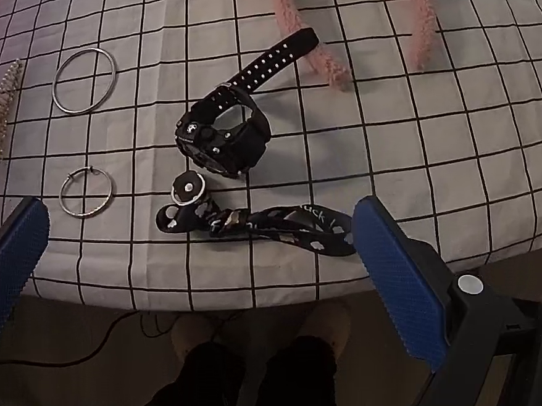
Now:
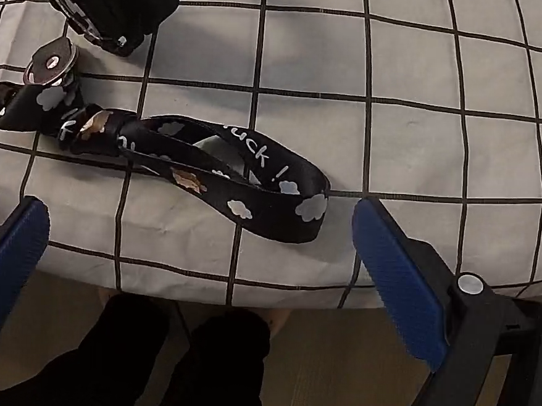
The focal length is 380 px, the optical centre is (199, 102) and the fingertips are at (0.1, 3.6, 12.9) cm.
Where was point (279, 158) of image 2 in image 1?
[330, 216]
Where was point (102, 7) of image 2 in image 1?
[230, 161]
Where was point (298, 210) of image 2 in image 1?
[345, 239]
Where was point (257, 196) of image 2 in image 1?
[324, 237]
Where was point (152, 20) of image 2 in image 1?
[254, 160]
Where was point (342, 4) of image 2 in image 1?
[348, 120]
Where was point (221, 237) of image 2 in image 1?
[308, 262]
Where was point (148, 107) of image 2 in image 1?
[254, 203]
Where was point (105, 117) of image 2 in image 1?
[237, 214]
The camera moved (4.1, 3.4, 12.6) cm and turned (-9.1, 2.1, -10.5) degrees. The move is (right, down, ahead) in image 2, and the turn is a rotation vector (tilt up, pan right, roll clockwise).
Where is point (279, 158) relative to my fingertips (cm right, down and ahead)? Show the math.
Match in image 1: (330, 216)
Lens distortion: too large to triangulate
Depth by eye ≈ 13.7 cm
Right of the camera = (x - centre x) · depth / focal length = (279 - 199) · 13.7 / 380 = 2.9 cm
Down from the camera = (y - centre y) · depth / focal length = (158 - 102) · 13.7 / 380 = 2.0 cm
Offset = (right, down, depth) - fingertips = (2.9, 2.0, 13.7) - (0.1, 3.6, 12.9) = (2.8, -1.6, 0.8) cm
Is that point where the fingertips would close? maybe
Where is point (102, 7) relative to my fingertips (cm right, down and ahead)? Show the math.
Match in image 1: (230, 161)
Lens distortion: small
Without the rotation = (230, 161) rotated by (9.1, -2.1, 10.5) degrees = (210, 104)
Shift in x = 210 - 102 = 108 px
Pixels from centre = 210 - 199 = 11 px
Depth = (focal length · move right - pixels from centre · move ahead) / shift = (380 · 4.1 - 11 · 12.6) / 108 = (1558 - 138.6) / 108 = 1419.4 / 108 = 13.1 cm
Right of the camera ≈ -3.5 cm
Down from the camera ≈ -3.4 cm
Offset = (right, down, depth) - fingertips = (-3.5, -3.4, 13.1) - (0.1, 3.6, 12.9) = (-3.6, -7.0, 0.2) cm
Is that point where the fingertips would close? no
